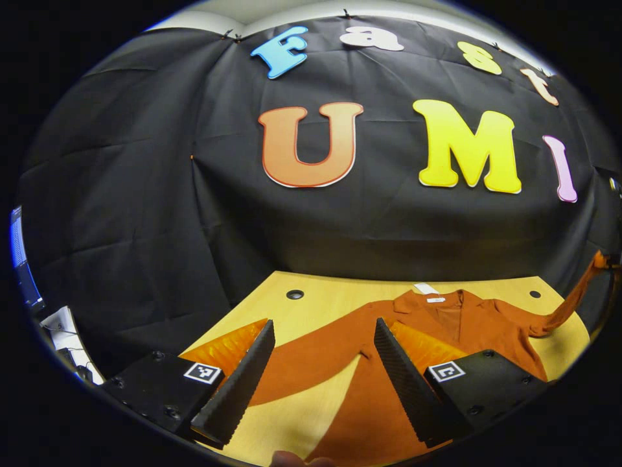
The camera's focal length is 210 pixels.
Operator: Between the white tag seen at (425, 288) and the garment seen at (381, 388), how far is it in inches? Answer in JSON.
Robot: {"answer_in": 16.4}
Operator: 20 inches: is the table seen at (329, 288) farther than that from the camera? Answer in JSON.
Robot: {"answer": true}
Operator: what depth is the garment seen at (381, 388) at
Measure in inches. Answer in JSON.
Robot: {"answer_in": 9.1}
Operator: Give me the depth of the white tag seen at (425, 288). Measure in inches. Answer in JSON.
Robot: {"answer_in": 21.8}
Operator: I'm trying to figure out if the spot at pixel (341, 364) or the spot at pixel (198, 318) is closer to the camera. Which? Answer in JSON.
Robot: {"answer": "spot at pixel (341, 364)"}
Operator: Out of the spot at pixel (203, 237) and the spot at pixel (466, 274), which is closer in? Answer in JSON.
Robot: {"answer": "spot at pixel (466, 274)"}
